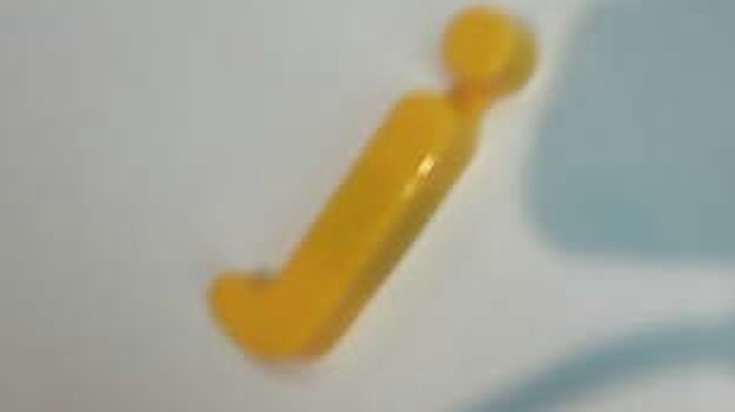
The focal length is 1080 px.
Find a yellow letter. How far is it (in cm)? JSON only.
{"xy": [356, 235], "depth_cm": 10.0}
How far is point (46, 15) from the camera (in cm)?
12.5
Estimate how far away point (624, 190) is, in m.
0.092
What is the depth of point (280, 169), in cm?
10.9
